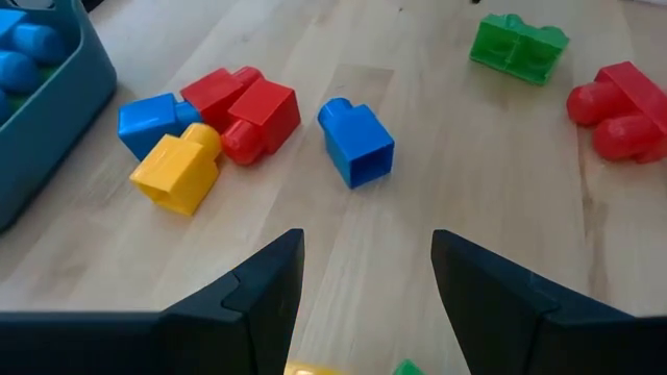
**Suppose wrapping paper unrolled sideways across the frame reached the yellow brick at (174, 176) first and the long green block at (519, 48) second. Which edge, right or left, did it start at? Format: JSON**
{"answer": "left"}

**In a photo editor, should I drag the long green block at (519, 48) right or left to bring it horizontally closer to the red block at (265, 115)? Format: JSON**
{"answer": "left"}

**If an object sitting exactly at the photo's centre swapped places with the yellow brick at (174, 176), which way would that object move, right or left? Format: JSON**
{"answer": "left"}

